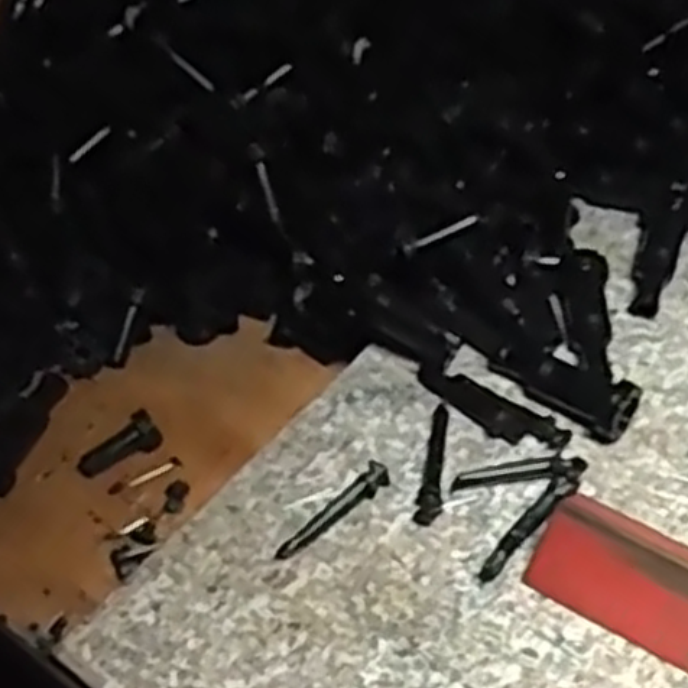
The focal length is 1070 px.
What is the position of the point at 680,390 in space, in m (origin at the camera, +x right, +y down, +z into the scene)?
(0.148, 0.023, 0.475)

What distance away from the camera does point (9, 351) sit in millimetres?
538

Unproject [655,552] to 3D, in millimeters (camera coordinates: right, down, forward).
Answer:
(115, 78, 391)

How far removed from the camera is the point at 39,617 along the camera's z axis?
440mm

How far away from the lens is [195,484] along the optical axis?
0.482 meters

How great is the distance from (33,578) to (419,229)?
0.775 ft

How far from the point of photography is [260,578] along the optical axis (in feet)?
1.373

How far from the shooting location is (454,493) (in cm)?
44.1

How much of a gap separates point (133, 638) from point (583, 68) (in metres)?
0.369

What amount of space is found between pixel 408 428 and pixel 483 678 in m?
0.123

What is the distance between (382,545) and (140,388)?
161 mm

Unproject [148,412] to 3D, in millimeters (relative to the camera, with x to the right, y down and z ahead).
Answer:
(-90, 34, 497)

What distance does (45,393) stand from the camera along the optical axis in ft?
1.711

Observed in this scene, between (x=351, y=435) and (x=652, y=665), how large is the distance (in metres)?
0.159

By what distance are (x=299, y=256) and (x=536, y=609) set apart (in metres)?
0.215

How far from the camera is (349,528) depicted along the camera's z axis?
0.433 meters

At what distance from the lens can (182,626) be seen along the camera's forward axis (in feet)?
1.332

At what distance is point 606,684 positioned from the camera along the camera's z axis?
0.380m
